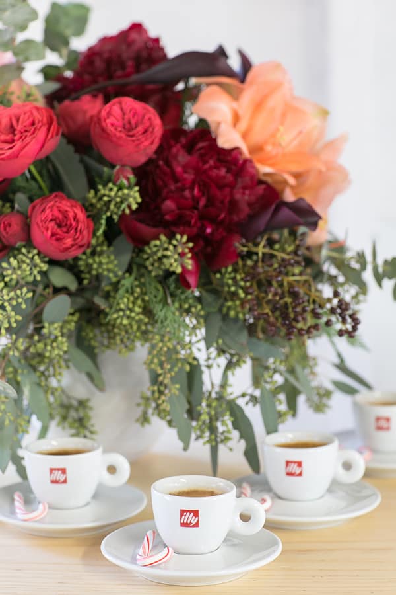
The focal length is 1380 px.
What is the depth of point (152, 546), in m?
0.933
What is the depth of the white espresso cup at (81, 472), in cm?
104.8
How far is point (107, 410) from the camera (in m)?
1.195
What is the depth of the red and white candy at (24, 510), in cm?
103.5
